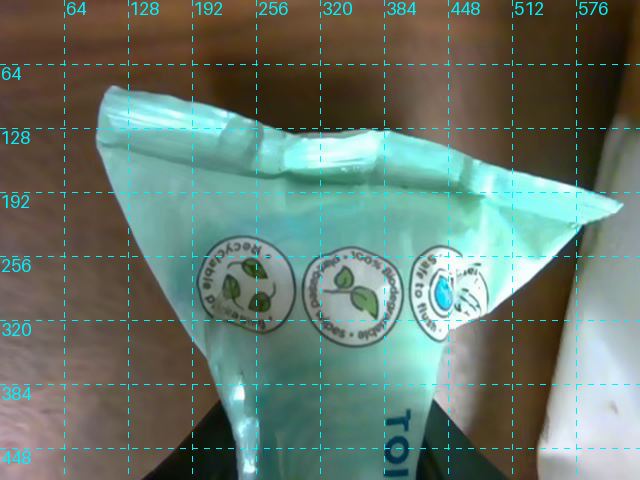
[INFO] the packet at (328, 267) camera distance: 0.070 m
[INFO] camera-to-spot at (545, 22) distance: 0.099 m
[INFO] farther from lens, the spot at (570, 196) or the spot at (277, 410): the spot at (570, 196)
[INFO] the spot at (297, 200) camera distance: 0.076 m
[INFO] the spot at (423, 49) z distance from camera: 0.095 m
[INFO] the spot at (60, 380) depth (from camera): 0.100 m
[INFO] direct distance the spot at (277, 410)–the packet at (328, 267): 0.024 m
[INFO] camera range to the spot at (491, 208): 0.088 m
